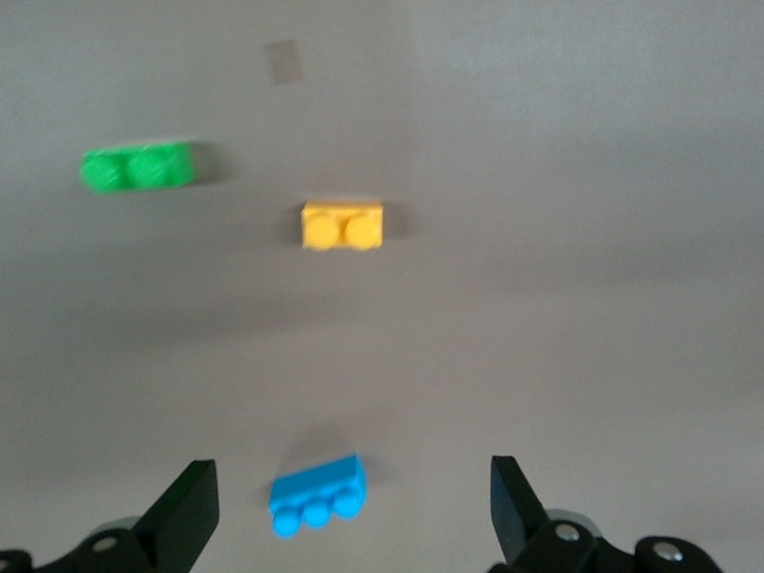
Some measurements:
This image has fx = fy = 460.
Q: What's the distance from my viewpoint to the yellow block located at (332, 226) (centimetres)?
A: 35.8
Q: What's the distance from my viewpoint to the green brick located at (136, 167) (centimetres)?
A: 32.8
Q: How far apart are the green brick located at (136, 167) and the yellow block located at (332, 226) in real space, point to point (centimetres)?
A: 14.5
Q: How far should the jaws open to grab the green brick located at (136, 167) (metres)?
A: 0.031
